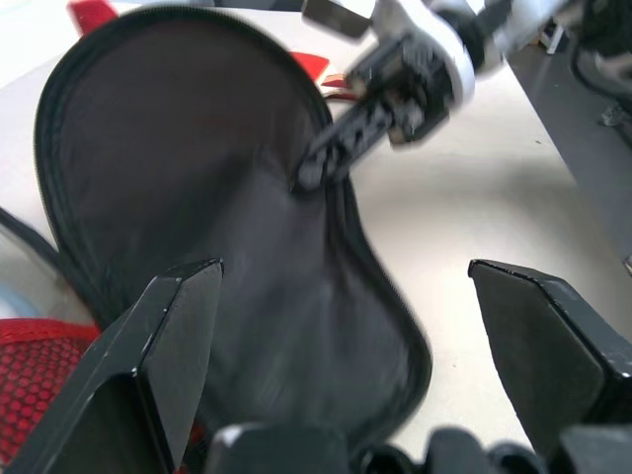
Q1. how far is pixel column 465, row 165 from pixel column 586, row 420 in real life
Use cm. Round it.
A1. Roughly 29 cm.

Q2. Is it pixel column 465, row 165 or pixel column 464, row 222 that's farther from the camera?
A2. Pixel column 465, row 165 lies farther out.

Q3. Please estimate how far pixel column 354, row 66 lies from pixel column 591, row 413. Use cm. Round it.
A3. roughly 20 cm

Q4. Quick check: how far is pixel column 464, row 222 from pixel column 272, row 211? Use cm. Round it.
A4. Around 14 cm.

